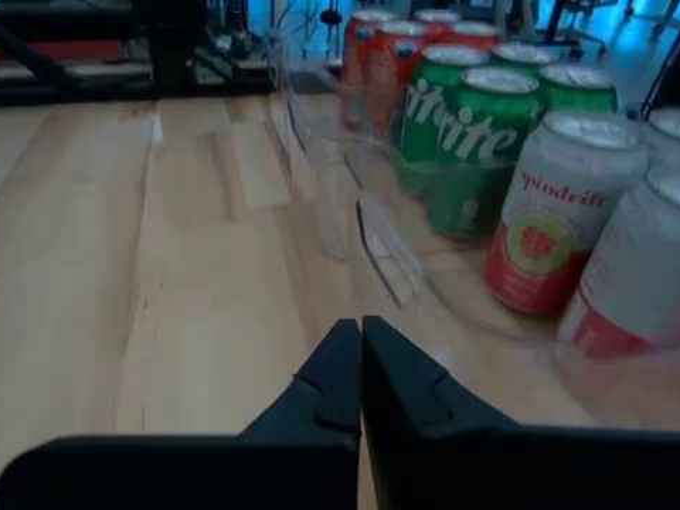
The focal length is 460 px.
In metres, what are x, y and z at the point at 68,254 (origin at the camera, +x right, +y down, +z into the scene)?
(-0.214, -0.001, 0.343)

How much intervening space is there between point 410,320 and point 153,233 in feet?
0.726

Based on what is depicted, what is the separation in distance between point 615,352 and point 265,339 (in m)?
0.193

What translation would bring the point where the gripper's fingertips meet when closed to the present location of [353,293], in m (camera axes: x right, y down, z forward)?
(0.008, 0.009, 0.222)

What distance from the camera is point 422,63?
402 millimetres

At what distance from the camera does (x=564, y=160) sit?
0.862 ft

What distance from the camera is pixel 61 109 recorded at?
580 millimetres

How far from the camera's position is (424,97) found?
0.399 metres

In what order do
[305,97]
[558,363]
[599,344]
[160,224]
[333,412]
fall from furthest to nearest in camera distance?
[305,97], [160,224], [558,363], [599,344], [333,412]

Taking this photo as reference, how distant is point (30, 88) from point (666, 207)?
0.713 metres

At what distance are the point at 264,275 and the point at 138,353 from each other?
4.18 inches

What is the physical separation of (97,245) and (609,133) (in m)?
0.362

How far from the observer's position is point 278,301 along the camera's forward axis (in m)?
0.320

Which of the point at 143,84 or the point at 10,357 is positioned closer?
the point at 10,357

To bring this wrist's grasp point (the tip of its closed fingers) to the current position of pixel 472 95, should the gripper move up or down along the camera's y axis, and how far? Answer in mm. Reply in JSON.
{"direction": "up", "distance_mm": 133}

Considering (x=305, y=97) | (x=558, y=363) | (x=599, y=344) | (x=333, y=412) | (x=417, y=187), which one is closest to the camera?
(x=333, y=412)

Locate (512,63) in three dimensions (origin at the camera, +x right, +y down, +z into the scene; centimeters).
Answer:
(14.1, -15.8, 39.1)

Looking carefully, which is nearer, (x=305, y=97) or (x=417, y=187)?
(x=417, y=187)

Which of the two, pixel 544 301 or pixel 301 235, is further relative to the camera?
pixel 301 235

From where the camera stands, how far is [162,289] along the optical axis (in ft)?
1.050

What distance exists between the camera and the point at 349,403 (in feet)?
0.214

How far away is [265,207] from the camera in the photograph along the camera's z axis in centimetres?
41.6

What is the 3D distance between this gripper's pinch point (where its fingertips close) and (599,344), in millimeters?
192

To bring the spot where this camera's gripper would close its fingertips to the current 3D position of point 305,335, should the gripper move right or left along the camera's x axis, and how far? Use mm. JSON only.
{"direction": "left", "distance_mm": 24}

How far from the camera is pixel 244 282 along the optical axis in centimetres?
33.3

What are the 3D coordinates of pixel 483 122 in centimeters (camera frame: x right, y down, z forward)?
(10.1, -9.4, 33.4)

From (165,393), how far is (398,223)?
0.798 feet
